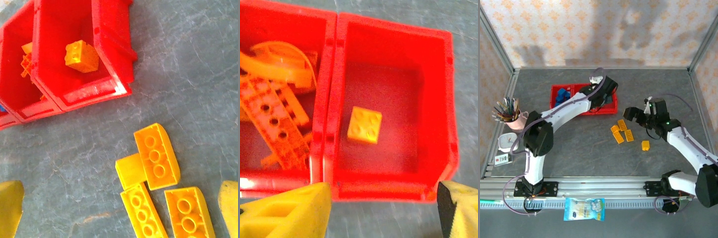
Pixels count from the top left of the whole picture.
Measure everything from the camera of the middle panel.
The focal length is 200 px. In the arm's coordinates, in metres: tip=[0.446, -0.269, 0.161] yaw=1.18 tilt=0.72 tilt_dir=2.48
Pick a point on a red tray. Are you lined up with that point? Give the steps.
Red tray: at (391, 191)
Where the gripper would land if lowered vertically: (359, 179)
Offset right in the image ≈ 0.034 m
Offset up in the image ≈ -0.013 m
Image right, in the arm's axes = (cos(yaw), sin(yaw)) = (cos(1.18), sin(1.18)) = (0.381, 0.925)
Image up, in the arm's axes = (-sin(yaw), cos(yaw)) = (-0.925, 0.381)
Move = offset right · image right + offset up · image up = 0.034 · (0.381, 0.925) + (-0.013) · (-0.925, 0.381) = (0.025, 0.026) m
New position = tip + move = (0.446, -0.269) + (0.025, 0.026) = (0.471, -0.243) m
Length of the move = √(0.025² + 0.026²) = 0.036 m
Lined up (within 0.02 m)? 0.036 ≥ 0.02, so no
